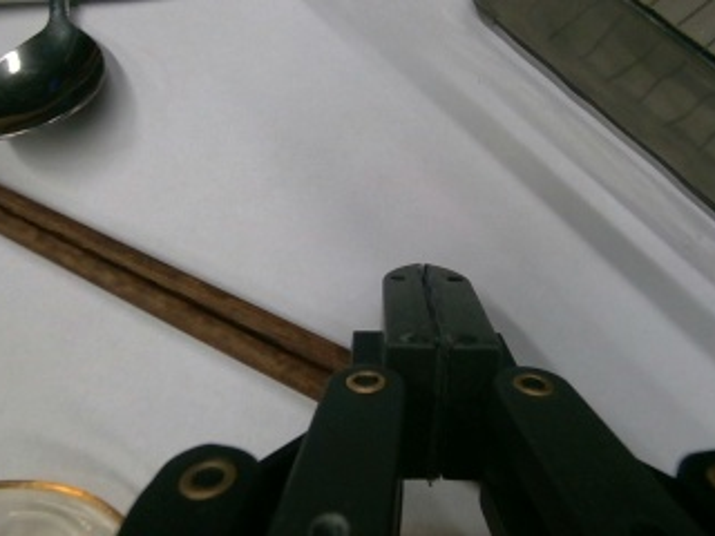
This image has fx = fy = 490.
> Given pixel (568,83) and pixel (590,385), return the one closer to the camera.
Pixel (590,385)
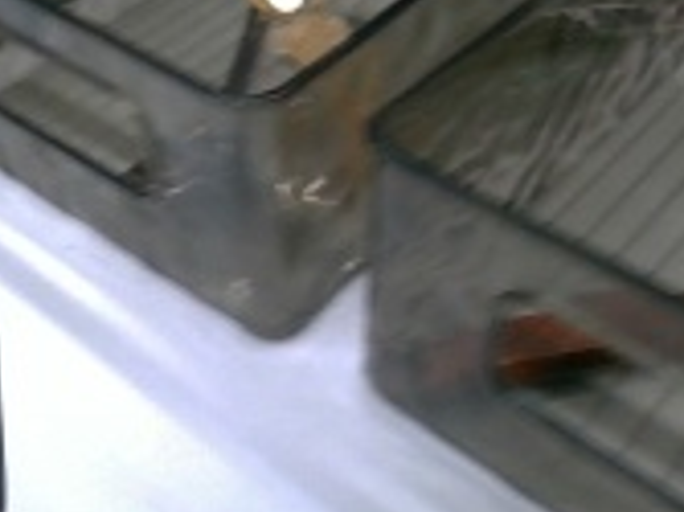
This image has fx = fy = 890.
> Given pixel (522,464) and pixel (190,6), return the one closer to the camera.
Pixel (522,464)
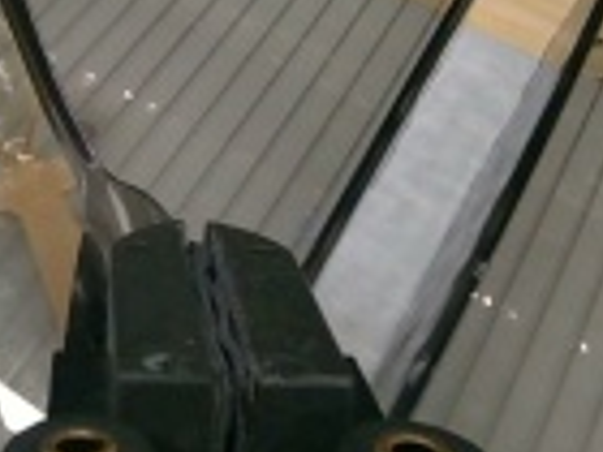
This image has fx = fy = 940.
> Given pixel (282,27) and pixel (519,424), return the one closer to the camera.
Pixel (519,424)
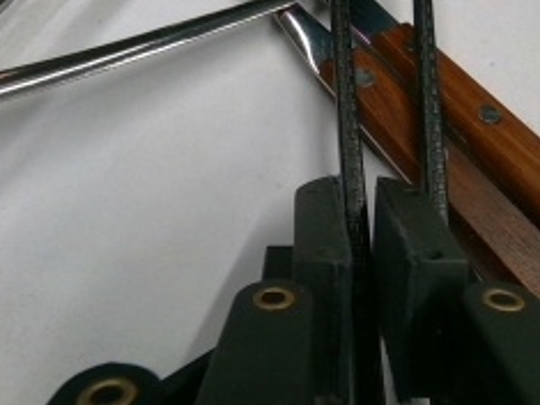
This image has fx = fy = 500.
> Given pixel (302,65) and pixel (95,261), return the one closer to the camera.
Pixel (95,261)
